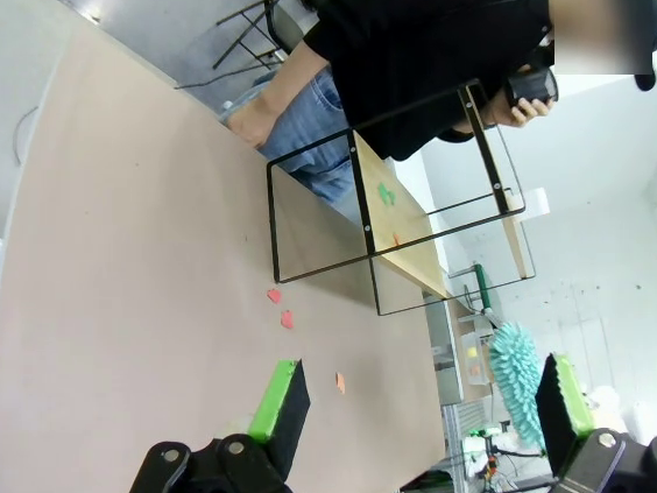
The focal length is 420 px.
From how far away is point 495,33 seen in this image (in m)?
0.755

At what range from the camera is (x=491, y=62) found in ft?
2.622

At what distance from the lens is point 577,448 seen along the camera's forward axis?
0.295 feet

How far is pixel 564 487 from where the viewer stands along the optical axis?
0.242ft

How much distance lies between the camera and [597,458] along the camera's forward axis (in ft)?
0.257

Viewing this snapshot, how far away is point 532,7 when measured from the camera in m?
0.718

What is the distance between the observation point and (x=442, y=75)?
0.828 metres

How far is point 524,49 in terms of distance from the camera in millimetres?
783
